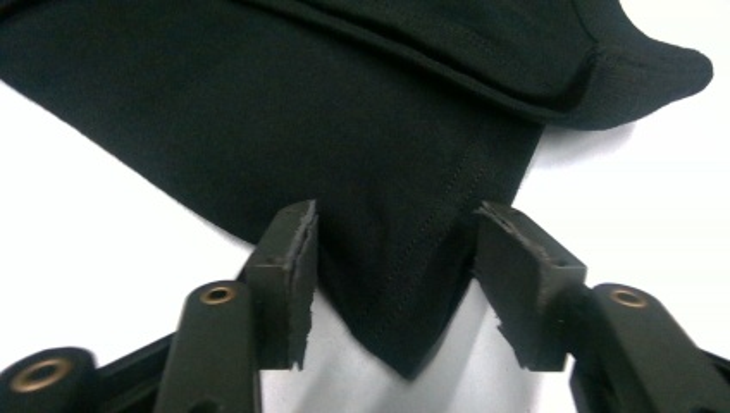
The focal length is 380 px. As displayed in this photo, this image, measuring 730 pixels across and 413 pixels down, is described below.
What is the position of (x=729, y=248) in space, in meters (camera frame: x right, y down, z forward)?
(0.112, 0.013, 0.115)

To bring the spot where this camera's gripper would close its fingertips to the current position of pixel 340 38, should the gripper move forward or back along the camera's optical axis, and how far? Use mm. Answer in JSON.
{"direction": "forward", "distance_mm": 28}

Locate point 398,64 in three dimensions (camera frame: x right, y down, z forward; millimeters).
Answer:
(12, -52, 136)

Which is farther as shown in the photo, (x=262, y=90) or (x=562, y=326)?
(x=262, y=90)

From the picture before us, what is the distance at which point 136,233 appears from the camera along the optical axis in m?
0.115

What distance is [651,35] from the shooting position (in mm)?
152

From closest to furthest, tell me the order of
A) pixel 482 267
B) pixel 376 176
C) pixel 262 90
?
pixel 482 267, pixel 376 176, pixel 262 90

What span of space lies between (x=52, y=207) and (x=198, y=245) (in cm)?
5.1

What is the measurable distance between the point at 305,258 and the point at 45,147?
11.3 centimetres

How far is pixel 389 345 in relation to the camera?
10.0cm

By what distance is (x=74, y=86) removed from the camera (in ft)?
0.446

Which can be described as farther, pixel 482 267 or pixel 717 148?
pixel 717 148

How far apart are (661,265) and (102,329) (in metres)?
0.165

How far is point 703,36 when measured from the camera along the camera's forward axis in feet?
0.499

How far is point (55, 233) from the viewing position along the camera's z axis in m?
0.115

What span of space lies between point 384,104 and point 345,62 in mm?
24

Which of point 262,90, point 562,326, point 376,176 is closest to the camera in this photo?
point 562,326

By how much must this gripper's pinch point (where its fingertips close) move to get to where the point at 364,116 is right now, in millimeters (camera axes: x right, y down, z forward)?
(-10, -39, 15)

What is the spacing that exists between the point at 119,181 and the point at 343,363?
9.3cm

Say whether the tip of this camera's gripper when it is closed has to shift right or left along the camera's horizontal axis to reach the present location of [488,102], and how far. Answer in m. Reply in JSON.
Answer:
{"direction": "right", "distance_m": 0.026}

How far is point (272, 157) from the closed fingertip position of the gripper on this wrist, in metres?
0.048

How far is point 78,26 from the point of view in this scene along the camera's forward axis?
14.6 centimetres

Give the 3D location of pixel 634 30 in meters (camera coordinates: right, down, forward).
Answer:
(0.092, -0.060, 0.127)

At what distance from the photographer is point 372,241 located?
108 mm

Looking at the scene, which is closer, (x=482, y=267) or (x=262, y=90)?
(x=482, y=267)

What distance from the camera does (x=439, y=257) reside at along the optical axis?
0.323 feet
